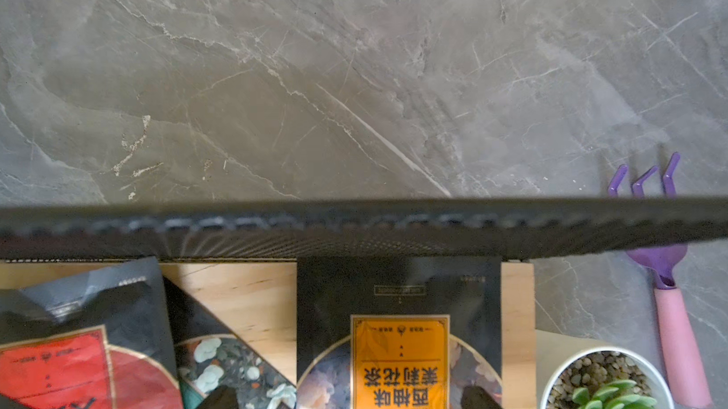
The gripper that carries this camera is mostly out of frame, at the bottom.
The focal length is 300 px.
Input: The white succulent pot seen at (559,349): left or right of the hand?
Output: The white succulent pot seen at (559,349) lies to the gripper's right.
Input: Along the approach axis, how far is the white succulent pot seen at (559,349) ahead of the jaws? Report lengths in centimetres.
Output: Looking down the gripper's axis, the fingertips are behind the white succulent pot seen at (559,349) by 9.7 cm.
